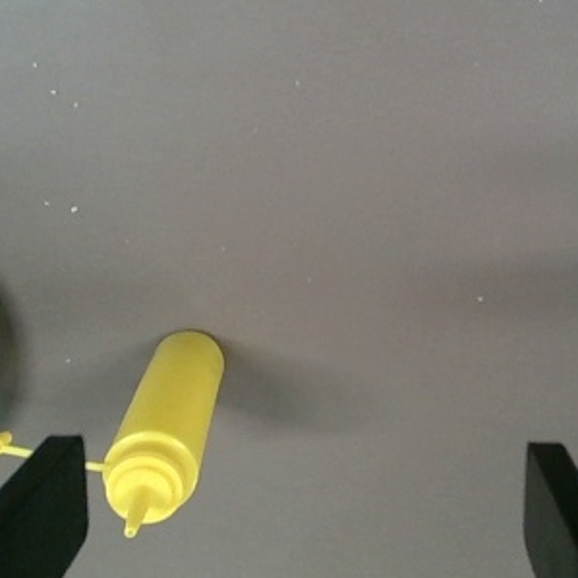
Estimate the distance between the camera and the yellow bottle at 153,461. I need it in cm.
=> 36.5 centimetres
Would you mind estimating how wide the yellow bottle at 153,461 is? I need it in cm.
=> 4.7 centimetres
